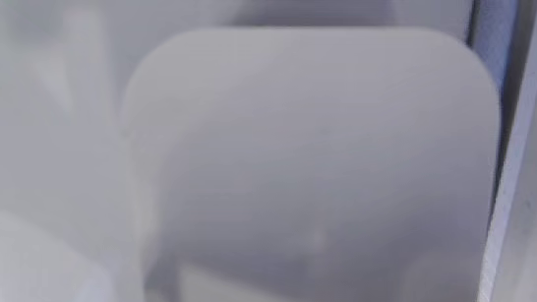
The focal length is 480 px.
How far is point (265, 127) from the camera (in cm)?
8.1
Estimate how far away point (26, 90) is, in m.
0.117
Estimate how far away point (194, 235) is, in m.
0.087
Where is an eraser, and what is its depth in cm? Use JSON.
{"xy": [315, 217], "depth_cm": 8.6}
